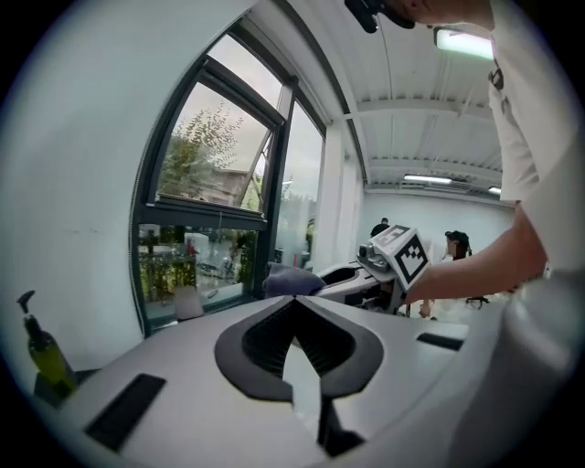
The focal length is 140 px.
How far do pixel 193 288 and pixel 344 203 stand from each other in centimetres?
257.5

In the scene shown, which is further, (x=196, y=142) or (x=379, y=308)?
(x=196, y=142)

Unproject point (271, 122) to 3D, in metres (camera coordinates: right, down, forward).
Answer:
(-0.167, -0.837, 0.887)

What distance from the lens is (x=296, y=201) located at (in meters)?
1.542

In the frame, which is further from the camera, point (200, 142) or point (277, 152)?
point (277, 152)

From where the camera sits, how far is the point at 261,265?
991mm

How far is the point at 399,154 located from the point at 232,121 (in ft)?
11.240

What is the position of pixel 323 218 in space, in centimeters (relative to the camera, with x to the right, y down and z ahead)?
(34.8, -14.5, 160.7)

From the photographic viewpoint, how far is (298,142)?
137.1cm

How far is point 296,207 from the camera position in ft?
5.138

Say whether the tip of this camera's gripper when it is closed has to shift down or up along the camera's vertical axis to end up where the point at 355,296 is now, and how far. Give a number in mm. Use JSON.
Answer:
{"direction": "down", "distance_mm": 37}

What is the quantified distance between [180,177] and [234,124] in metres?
0.488

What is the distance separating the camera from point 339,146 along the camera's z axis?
1.534m

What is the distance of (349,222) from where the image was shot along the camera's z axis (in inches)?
94.94

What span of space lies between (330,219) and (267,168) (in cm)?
93.6

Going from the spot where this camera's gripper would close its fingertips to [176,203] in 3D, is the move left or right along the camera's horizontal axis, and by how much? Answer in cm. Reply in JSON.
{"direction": "left", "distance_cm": 50.1}

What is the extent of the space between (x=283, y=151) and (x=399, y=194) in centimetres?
405.3

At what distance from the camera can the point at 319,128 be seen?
162.2 centimetres

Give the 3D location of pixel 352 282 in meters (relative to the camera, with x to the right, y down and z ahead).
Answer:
(0.084, 0.075, 0.183)

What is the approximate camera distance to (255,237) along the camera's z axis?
104.1 centimetres

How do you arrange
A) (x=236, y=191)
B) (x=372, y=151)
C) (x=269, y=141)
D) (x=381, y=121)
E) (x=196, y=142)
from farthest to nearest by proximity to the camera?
(x=372, y=151) → (x=381, y=121) → (x=269, y=141) → (x=236, y=191) → (x=196, y=142)

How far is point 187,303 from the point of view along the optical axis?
173 millimetres

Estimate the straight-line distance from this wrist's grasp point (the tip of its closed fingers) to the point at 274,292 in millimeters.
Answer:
78

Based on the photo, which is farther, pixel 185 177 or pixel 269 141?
pixel 269 141

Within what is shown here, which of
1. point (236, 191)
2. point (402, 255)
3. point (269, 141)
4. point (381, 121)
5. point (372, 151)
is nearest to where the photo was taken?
point (402, 255)

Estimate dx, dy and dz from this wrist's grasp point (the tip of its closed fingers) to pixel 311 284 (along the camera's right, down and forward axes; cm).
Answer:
(1.7, 2.3, 7.7)

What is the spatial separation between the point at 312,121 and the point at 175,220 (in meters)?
1.880
